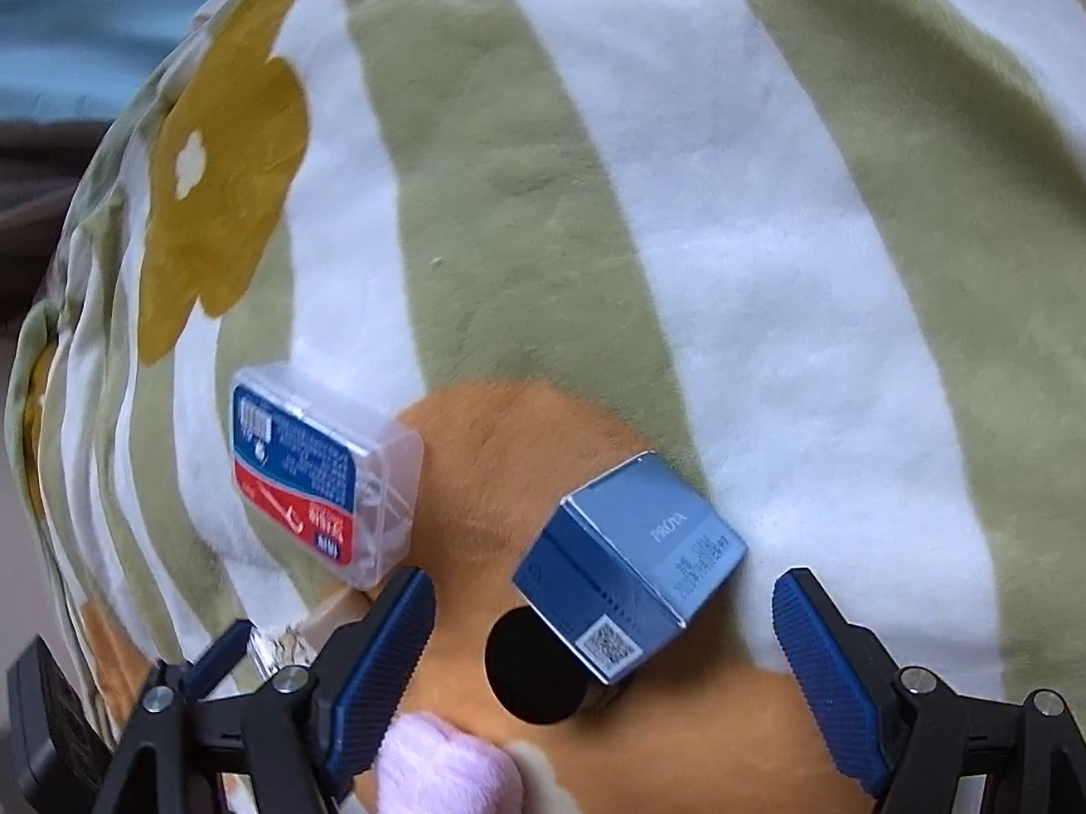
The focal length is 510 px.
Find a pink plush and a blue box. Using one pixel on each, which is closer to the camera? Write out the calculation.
Pink plush: pixel (449, 794), depth: about 13.0 cm
Blue box: pixel (633, 550), depth: about 10.1 cm
Comparison: 10.1 < 13.0
Answer: blue box
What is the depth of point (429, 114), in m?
0.146
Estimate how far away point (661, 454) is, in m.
0.128
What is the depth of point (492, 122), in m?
0.138
